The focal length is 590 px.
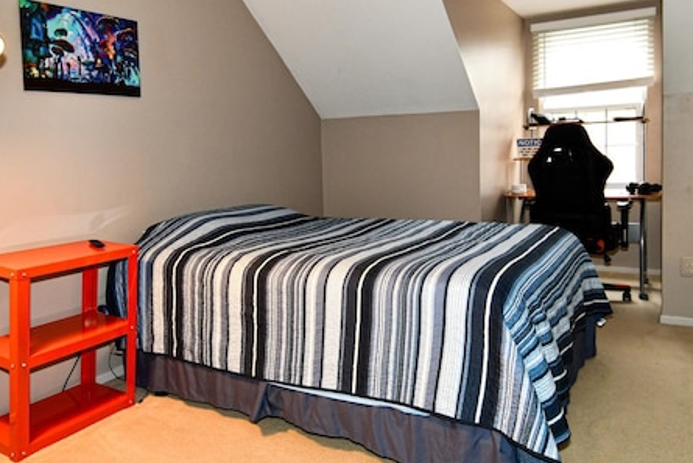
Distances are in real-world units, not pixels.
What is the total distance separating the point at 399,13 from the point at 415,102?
0.82m

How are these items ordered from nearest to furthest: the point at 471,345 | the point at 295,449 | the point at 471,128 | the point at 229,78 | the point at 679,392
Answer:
1. the point at 471,345
2. the point at 295,449
3. the point at 679,392
4. the point at 229,78
5. the point at 471,128

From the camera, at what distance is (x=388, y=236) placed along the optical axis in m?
2.88

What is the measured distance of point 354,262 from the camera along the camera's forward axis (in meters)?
2.22

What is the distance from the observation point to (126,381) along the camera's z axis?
255cm

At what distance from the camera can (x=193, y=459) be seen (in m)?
2.14

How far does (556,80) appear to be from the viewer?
4.99 m

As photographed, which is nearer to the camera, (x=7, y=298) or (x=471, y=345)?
(x=471, y=345)

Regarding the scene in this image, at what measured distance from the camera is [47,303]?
2.51 m

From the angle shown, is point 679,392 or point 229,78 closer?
point 679,392

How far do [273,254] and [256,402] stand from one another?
1.92 ft

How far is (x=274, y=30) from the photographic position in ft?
12.4

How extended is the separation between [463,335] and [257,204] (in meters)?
1.99

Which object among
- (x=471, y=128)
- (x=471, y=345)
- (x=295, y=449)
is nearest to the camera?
(x=471, y=345)

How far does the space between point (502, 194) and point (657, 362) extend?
196cm

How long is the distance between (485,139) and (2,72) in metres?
3.08

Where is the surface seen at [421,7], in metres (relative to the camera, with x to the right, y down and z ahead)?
(0.44, -1.33, 3.42)

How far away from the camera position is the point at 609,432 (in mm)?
2313

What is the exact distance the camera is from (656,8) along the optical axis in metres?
4.51

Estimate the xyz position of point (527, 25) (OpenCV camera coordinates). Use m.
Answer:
(1.56, -1.78, 5.03)

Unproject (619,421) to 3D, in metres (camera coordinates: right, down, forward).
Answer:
(1.08, 0.75, 2.40)

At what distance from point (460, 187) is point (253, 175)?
4.91 ft

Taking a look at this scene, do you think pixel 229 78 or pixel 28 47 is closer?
pixel 28 47
